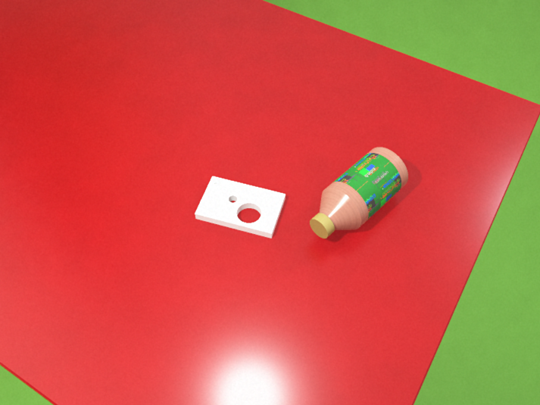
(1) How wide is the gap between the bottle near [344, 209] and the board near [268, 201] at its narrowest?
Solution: 2 inches
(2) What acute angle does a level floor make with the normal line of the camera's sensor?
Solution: 54°
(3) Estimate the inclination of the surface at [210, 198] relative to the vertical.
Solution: 90°
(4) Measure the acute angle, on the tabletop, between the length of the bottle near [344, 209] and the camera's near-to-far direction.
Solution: 43°
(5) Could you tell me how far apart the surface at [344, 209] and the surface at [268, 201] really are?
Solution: 4 inches
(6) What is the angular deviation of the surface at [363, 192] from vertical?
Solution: 64°
